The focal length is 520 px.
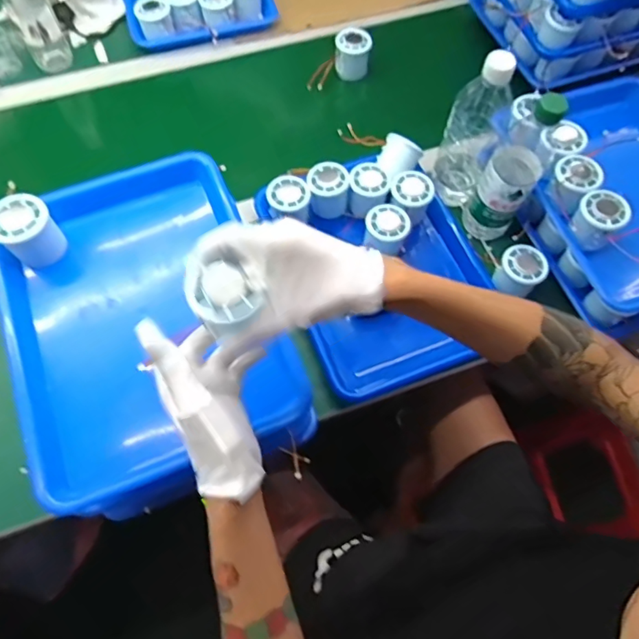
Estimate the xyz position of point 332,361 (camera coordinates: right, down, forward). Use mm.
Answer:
(17, 52, 646)

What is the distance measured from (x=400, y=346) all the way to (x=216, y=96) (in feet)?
2.67

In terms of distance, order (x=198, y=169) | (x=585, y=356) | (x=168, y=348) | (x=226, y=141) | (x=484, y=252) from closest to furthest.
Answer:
(x=168, y=348) < (x=585, y=356) < (x=198, y=169) < (x=484, y=252) < (x=226, y=141)

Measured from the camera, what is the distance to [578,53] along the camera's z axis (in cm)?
78.6

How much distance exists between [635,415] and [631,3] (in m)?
0.65

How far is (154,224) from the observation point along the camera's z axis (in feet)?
2.03

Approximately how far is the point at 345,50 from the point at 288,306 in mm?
623

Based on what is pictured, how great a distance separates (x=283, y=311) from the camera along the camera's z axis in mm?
372

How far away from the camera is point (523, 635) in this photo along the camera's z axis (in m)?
0.46

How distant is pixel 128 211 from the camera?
1.964 feet

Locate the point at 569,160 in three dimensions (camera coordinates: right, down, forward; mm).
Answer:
(314, -200, 653)

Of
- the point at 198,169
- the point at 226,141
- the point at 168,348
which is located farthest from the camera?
the point at 226,141

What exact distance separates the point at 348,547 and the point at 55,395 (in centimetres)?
39.8

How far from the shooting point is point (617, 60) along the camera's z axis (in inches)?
30.93

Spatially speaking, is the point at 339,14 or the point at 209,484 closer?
the point at 209,484

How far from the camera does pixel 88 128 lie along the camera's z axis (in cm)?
100.9

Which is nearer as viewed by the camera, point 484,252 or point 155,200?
point 155,200

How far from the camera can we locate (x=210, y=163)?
585mm

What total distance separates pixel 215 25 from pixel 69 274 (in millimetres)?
557

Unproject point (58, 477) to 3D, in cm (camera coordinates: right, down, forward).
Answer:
(-23.3, 14.1, 46.5)

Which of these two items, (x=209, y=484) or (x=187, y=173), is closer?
(x=209, y=484)

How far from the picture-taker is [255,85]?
1146mm

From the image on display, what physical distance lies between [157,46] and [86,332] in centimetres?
59.5
